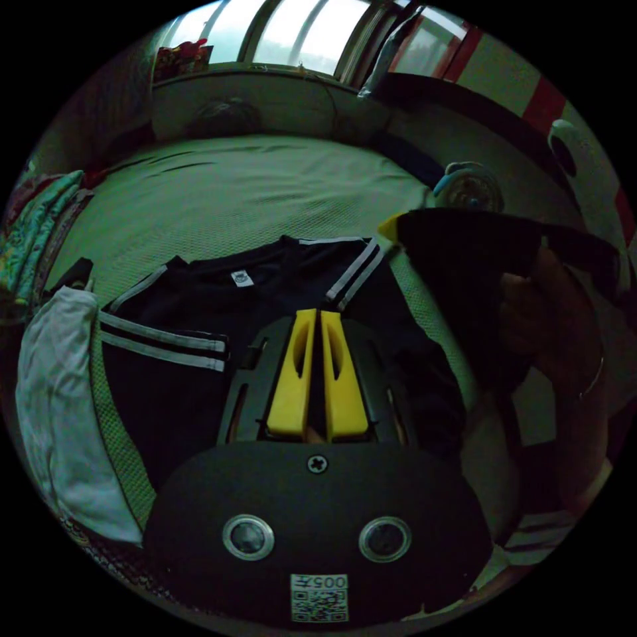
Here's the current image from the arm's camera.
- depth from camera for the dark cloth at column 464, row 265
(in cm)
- about 33.1 cm
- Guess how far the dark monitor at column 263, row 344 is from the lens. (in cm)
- not visible
